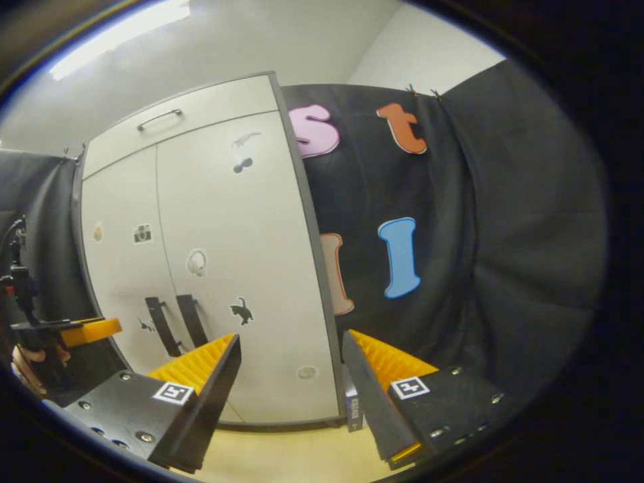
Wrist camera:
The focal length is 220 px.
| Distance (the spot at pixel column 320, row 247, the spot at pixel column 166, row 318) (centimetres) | 34.0 |
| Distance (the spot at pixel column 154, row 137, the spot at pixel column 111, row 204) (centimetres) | 19.3 |
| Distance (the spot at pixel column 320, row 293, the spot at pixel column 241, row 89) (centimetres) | 50.5 |
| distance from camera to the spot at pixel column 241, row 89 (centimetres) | 33.9 |
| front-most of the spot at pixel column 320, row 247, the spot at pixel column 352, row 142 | spot at pixel column 320, row 247 |
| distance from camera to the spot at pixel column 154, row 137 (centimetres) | 30.8 |
